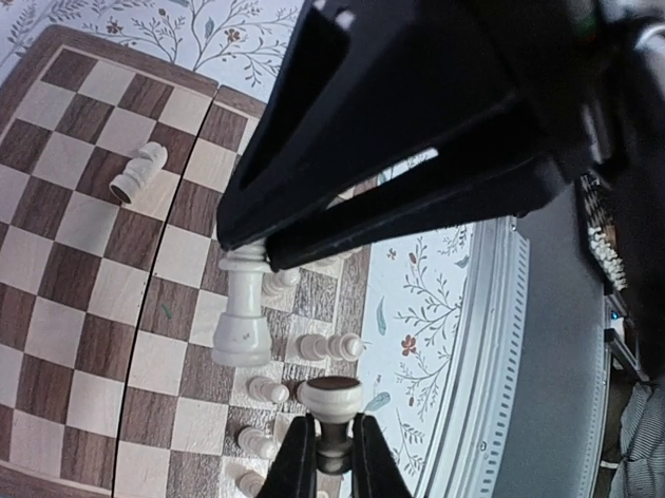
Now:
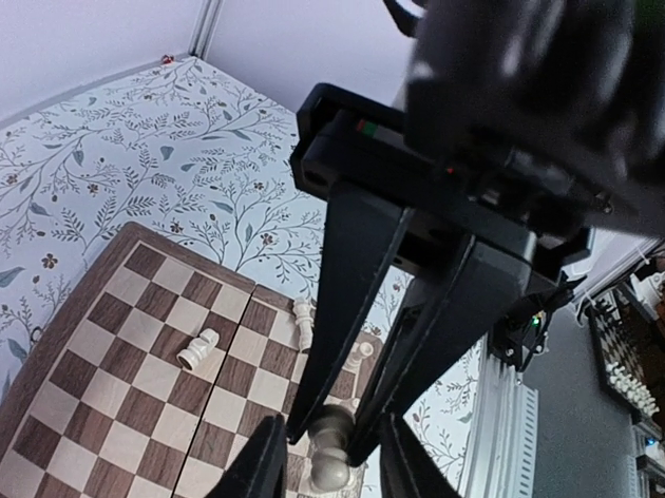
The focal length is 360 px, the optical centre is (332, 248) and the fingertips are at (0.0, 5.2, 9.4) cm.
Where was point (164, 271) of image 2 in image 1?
[94, 78]
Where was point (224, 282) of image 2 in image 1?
[176, 83]
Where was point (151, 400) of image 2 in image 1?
[82, 257]
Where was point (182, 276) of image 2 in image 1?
[119, 82]
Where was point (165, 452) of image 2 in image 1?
[108, 329]
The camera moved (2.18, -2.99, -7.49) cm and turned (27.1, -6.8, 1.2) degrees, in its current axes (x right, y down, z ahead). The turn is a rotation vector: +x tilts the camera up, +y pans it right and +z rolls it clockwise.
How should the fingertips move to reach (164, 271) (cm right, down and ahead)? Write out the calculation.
Same point in image 1: (94, 78)
Lens distortion: too large to triangulate
Depth by eye ≈ 30.0 cm
Right of the camera ≈ -15.2 cm
Down from the camera ≈ 2.1 cm
From the fingertips = (right, down, depth) − fingertips = (-15.2, 2.1, 30.0) − (0.0, 5.2, 9.4) = (-15.2, -3.1, 20.6) cm
If I closed now, would that point be between the fingertips? no
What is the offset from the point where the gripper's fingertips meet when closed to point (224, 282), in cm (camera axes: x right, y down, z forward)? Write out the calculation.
Same point in image 1: (176, 83)
Lens distortion: too large to triangulate
Depth by eye ≈ 32.2 cm
Right of the camera ≈ -10.0 cm
Down from the camera ≈ 3.2 cm
From the fingertips = (right, down, depth) − fingertips = (-10.0, 3.2, 32.2) − (0.0, 5.2, 9.4) = (-10.0, -2.0, 22.8) cm
If I closed now, would that point be between the fingertips? no
